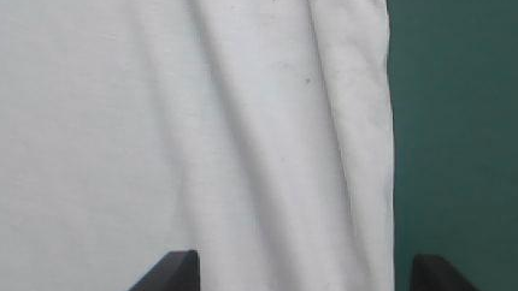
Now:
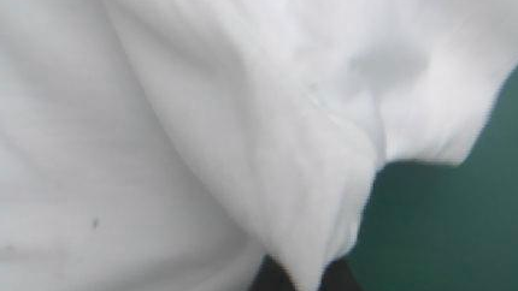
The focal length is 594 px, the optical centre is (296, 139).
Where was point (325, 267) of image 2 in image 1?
on the gripper
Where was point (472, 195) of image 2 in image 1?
out of view
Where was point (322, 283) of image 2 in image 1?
on the gripper
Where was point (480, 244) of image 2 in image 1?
out of view
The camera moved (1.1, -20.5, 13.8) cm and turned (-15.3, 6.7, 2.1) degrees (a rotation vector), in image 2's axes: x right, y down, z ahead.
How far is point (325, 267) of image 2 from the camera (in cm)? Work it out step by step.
Match in image 1: it moves with the camera, so can't triangulate
Estimated depth ≈ 10.9 cm
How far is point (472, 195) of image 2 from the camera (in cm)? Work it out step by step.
Match in image 1: out of view, so can't triangulate
Estimated depth ≈ 17.5 cm
